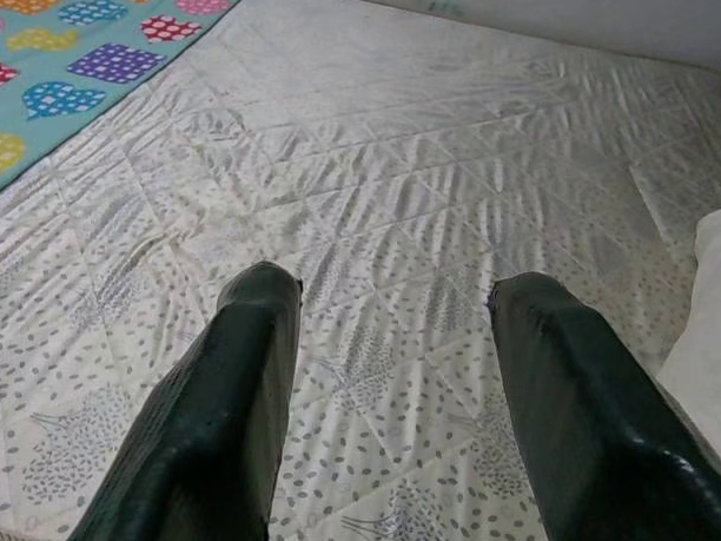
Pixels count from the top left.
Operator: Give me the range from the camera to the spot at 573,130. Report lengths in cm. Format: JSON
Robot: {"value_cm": 91.0}
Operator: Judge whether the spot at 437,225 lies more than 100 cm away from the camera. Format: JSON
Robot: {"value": false}
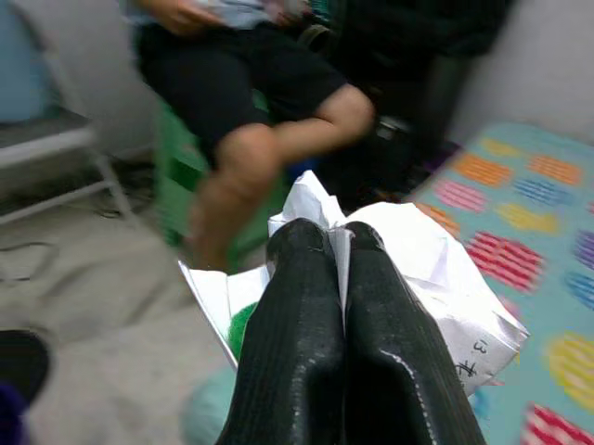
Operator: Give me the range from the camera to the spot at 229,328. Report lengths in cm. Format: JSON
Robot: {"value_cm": 9.8}
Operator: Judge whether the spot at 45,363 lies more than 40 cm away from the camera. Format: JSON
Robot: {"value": true}
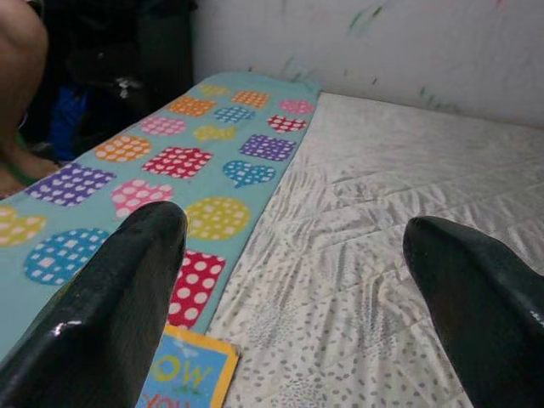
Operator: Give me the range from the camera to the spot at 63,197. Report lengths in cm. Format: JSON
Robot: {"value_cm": 68.6}
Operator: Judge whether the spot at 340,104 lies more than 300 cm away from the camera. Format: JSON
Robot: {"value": false}
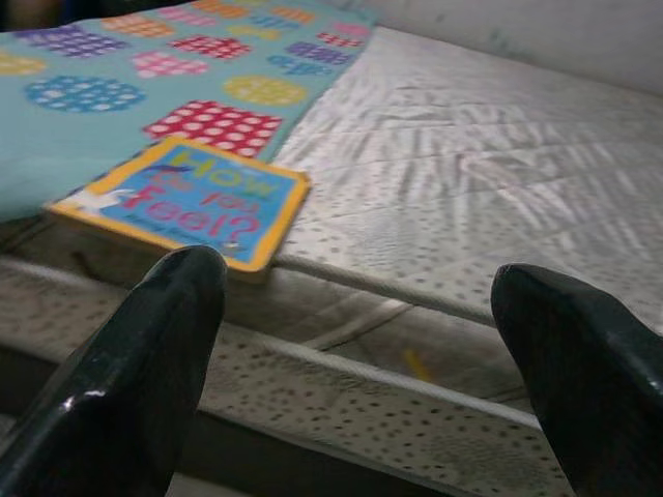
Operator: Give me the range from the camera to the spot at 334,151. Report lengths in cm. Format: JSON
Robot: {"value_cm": 54.1}
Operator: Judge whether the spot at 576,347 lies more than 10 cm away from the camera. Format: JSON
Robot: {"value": false}
